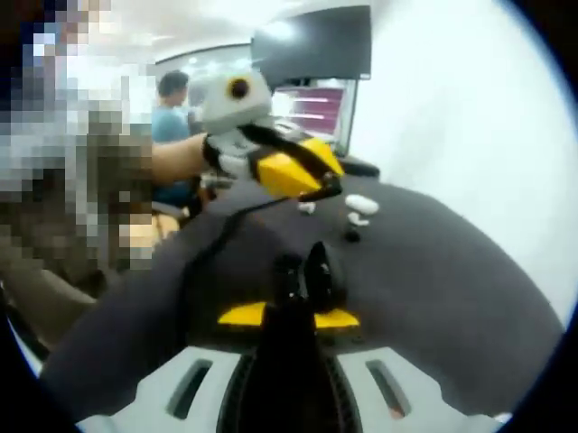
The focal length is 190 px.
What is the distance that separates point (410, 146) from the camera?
33.50 inches

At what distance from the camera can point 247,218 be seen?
24.8cm

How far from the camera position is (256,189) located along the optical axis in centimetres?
37.0

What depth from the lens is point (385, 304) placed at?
0.429ft

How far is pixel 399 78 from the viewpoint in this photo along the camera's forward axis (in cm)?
85.0

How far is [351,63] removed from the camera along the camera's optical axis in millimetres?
490

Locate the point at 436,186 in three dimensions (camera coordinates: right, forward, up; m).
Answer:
(0.632, 0.638, 0.136)

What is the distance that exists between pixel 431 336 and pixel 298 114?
86.4cm

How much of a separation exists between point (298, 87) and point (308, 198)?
2.768 feet

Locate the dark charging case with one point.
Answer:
(309, 275)

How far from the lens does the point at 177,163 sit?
0.842ft

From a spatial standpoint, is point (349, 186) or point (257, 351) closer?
point (257, 351)

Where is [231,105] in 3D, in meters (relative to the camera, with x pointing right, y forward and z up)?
(-0.059, 0.163, 0.113)

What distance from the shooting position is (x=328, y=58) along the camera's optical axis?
535 mm

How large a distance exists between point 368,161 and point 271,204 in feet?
4.905

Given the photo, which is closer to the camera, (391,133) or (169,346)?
(169,346)

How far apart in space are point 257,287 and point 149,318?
8.7 centimetres

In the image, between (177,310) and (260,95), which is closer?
(177,310)

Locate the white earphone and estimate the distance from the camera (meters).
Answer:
(358, 218), 0.281 meters
